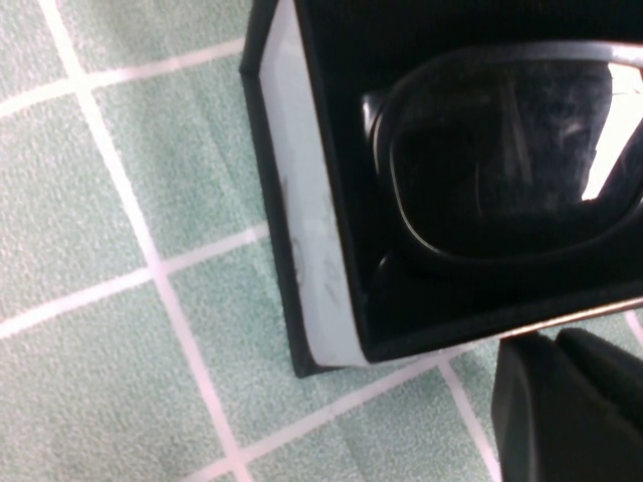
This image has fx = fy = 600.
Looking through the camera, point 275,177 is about 5.3 inches away.
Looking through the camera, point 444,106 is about 4.2 inches away.
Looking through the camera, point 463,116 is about 4.2 inches away.
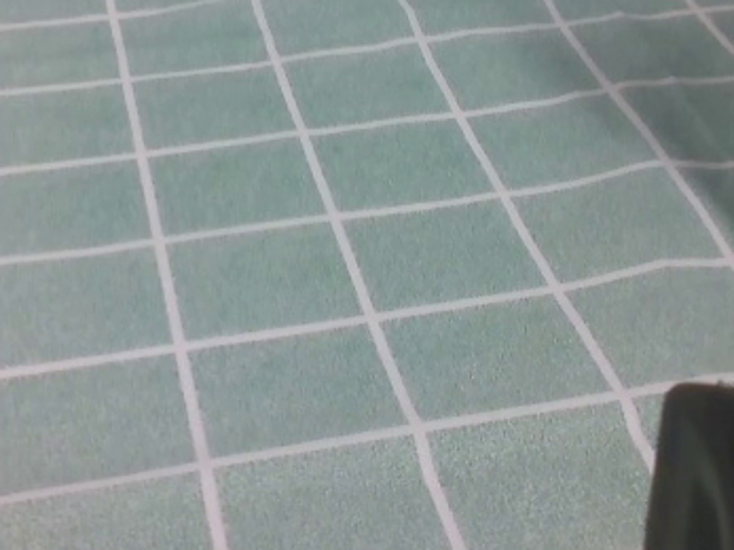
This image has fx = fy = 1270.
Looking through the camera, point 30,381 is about 12.3 inches away.
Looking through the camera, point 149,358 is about 12.5 inches away.
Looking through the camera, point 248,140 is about 15.1 inches away.
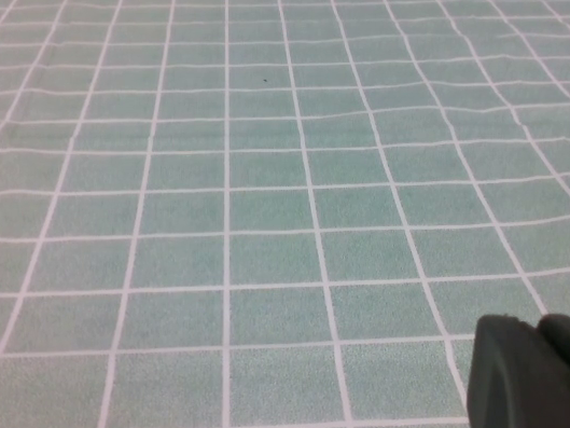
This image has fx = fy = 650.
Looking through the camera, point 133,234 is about 14.2 inches away.
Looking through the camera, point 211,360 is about 11.5 inches away.
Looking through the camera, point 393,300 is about 12.5 inches away.
